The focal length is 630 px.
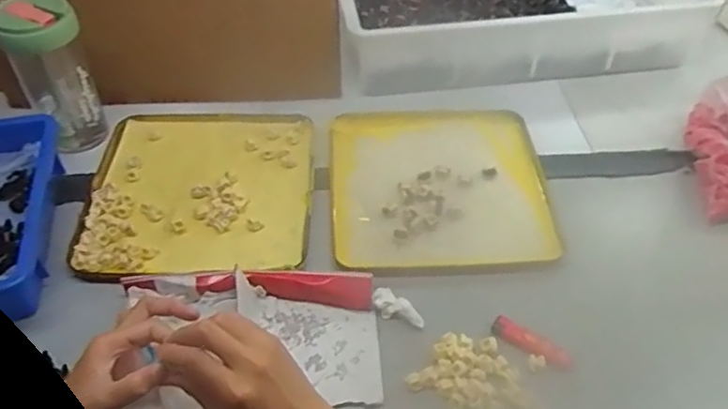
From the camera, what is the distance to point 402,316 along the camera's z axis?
59.0 centimetres

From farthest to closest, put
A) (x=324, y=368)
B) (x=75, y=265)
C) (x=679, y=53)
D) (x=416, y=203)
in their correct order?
1. (x=679, y=53)
2. (x=416, y=203)
3. (x=75, y=265)
4. (x=324, y=368)

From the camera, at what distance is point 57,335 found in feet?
1.88

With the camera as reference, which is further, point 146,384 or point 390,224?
point 390,224

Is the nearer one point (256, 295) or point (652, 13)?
point (256, 295)

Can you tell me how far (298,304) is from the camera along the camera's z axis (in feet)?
1.97

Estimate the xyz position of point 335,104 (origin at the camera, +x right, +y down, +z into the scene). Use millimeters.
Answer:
(-38, -131, 831)

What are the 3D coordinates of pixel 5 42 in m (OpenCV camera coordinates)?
(-0.355, -0.160, 0.625)

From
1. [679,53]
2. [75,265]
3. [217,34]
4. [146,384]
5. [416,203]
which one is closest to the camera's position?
[146,384]

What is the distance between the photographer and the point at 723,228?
26.71 inches

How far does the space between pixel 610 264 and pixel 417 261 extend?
8.05 inches

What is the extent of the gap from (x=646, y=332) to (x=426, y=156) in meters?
0.30

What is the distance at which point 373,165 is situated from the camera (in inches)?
28.76

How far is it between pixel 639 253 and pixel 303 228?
0.36m

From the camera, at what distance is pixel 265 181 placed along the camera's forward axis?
2.324 ft

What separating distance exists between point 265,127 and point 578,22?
412 mm

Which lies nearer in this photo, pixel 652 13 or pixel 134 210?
pixel 134 210

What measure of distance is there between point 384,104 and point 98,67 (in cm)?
35.5

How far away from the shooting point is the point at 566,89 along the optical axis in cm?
85.6

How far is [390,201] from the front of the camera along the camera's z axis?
0.69 metres

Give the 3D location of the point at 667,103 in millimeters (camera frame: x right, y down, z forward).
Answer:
(396, -132, 826)

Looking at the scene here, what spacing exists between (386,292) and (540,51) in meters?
0.42

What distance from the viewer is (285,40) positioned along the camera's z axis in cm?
78.8
